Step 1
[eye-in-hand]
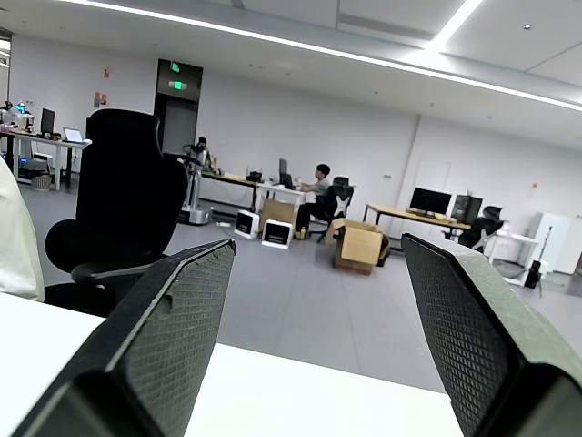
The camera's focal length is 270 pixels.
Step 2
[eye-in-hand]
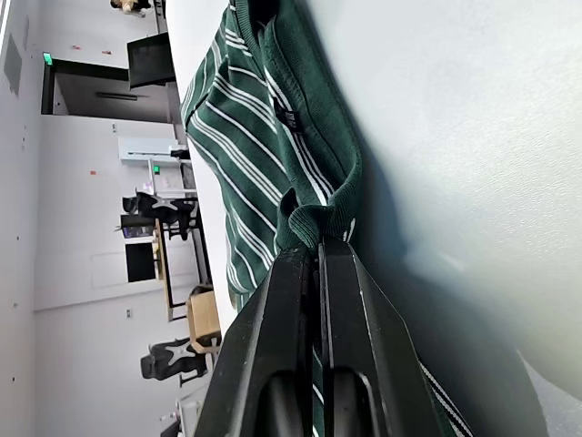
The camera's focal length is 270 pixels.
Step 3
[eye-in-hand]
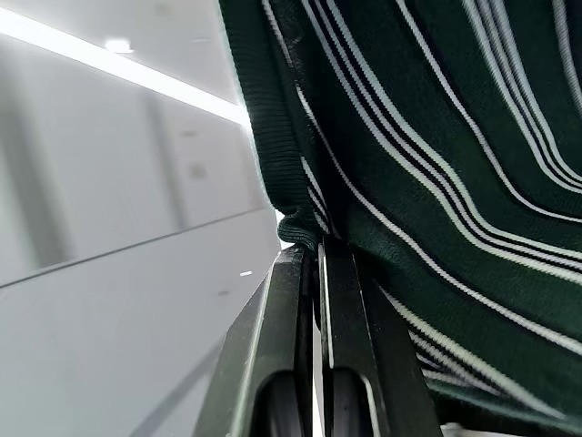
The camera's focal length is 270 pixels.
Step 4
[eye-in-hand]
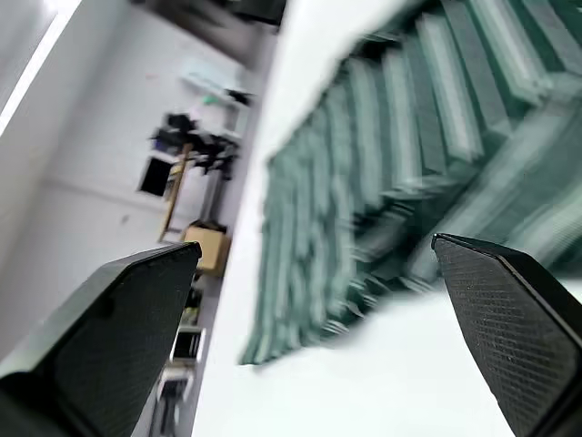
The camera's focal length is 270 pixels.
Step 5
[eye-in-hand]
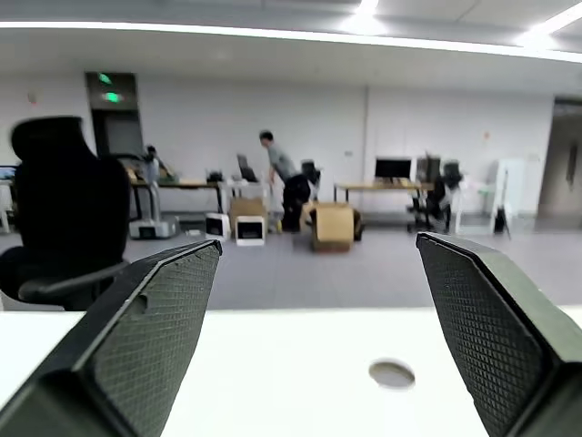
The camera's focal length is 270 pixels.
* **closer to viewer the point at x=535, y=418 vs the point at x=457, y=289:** The point at x=535, y=418
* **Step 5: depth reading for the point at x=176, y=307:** 7.2 centimetres
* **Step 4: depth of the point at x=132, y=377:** 6.5 centimetres
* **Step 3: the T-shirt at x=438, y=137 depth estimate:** 10.3 centimetres
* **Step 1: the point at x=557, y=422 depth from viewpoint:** 4.7 centimetres
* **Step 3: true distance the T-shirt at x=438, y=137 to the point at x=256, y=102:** 6.7 centimetres
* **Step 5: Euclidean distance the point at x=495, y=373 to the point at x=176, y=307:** 7.7 centimetres
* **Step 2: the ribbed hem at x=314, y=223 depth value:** 9.0 centimetres
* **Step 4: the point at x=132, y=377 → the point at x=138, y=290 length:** 2.0 centimetres
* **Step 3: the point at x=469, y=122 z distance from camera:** 10.6 centimetres
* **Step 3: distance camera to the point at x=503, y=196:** 11.0 centimetres
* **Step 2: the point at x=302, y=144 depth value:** 12.3 centimetres
